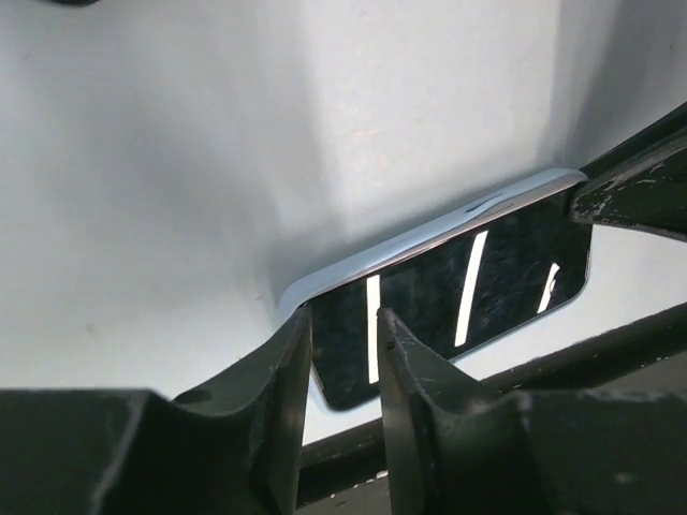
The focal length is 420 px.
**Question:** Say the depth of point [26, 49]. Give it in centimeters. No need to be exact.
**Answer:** 11 cm or so.

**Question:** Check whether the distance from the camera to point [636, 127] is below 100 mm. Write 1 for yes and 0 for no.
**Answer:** 0

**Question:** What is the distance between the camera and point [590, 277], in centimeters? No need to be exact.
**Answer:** 23 cm from the camera.

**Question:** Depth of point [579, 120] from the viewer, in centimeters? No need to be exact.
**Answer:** Estimated at 18 cm.

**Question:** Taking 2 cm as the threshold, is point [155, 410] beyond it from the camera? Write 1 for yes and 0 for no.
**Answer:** 1

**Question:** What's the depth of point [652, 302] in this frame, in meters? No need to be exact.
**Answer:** Point [652, 302] sits about 0.26 m away.

